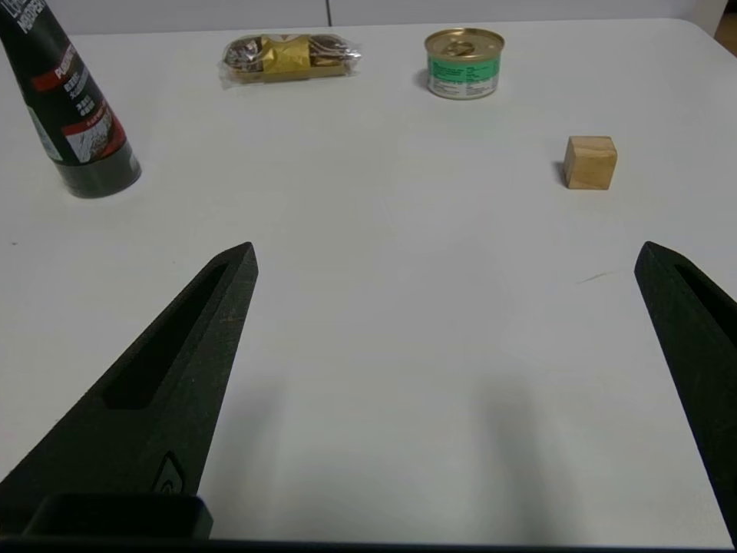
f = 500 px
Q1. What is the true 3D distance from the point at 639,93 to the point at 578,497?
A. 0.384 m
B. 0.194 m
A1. A

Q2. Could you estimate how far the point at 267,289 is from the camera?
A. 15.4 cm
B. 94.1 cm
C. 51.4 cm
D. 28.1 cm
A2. D

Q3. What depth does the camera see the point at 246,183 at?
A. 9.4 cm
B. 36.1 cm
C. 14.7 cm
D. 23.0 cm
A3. B

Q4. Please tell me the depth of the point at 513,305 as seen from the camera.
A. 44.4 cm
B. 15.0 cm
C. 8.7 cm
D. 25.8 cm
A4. D

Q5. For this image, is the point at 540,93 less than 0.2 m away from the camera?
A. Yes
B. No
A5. B

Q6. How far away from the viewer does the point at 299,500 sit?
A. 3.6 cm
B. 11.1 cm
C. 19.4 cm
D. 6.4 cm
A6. C

